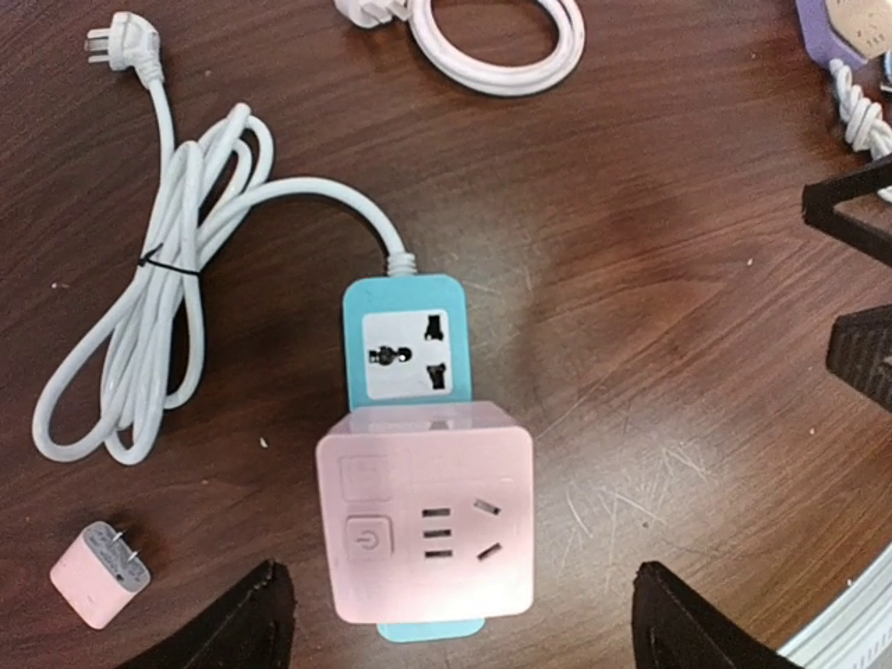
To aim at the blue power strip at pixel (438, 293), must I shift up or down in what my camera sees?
Up
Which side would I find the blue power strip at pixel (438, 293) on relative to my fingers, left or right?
Left
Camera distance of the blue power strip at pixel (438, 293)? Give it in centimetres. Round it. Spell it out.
Nineteen centimetres
